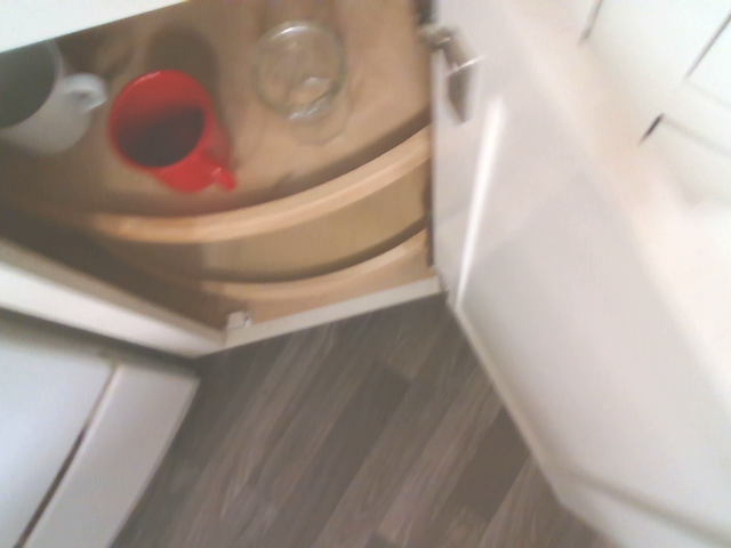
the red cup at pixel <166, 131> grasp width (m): 0.08
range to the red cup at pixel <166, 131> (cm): 66
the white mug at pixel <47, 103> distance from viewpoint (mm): 595
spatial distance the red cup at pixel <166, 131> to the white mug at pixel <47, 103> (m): 0.11
